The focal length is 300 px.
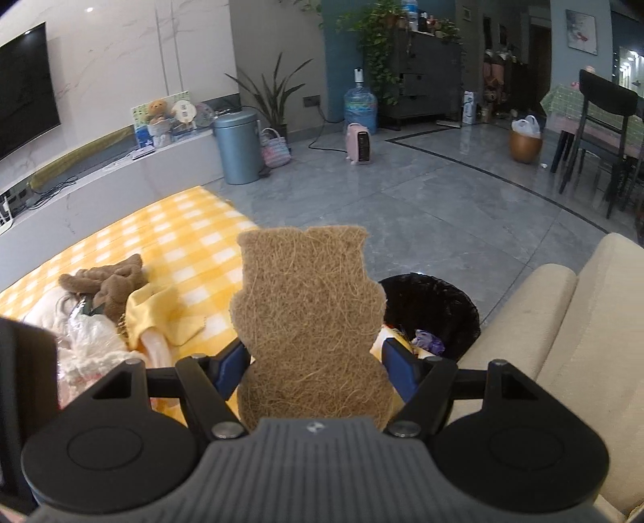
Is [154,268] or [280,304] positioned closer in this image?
[280,304]

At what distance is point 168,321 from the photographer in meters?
0.291

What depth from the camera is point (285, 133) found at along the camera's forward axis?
1.854 m

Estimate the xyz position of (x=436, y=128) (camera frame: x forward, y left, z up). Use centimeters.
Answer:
(249.1, -111.7, 136.4)

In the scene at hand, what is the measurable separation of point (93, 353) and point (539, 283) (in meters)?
0.541

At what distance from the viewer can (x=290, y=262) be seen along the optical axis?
0.396 feet

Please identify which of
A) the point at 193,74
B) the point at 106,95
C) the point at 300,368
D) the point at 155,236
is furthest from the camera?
the point at 193,74

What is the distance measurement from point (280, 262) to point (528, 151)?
2356 millimetres

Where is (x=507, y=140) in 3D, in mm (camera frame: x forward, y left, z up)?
(2329, -1843, 1279)

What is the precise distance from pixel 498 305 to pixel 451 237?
375 millimetres

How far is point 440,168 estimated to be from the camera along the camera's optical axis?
1651mm

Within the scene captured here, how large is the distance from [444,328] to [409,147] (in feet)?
5.843

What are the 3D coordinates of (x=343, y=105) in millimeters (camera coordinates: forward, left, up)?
(2279, -203, 1402)

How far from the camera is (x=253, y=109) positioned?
1829 millimetres

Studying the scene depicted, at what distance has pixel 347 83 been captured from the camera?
2.180m

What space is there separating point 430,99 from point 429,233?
2.070 m

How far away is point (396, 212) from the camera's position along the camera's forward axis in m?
1.255

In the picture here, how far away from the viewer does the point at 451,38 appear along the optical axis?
2208mm

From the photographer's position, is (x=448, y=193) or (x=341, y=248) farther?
(x=448, y=193)

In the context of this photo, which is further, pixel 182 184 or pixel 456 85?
pixel 456 85

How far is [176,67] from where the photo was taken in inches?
54.32

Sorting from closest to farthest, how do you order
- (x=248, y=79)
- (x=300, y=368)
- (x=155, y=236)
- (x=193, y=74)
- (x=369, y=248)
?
(x=300, y=368) < (x=155, y=236) < (x=369, y=248) < (x=193, y=74) < (x=248, y=79)

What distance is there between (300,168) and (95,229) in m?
1.266
